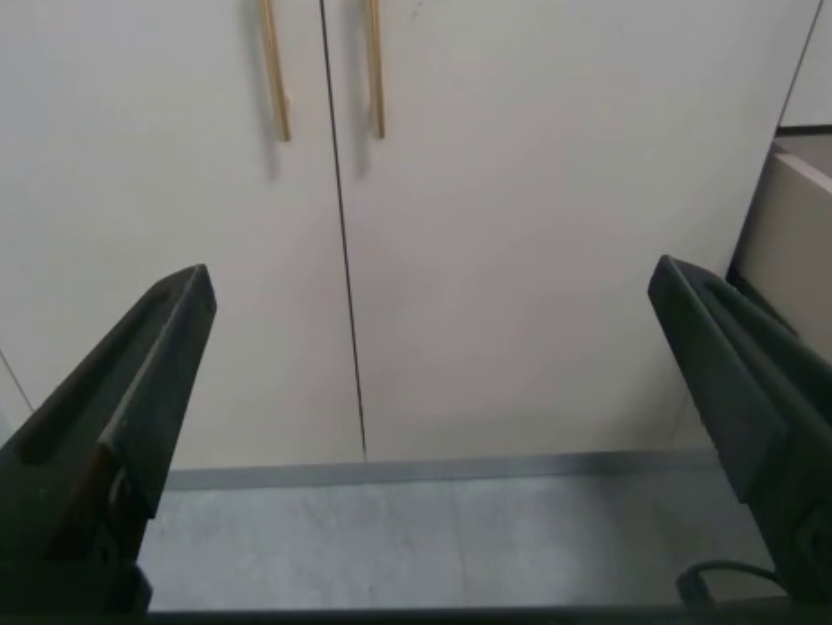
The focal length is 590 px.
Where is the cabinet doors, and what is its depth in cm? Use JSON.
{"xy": [538, 192], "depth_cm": 50.2}
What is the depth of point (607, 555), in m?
0.697
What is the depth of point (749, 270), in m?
0.545
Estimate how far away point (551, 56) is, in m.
0.437
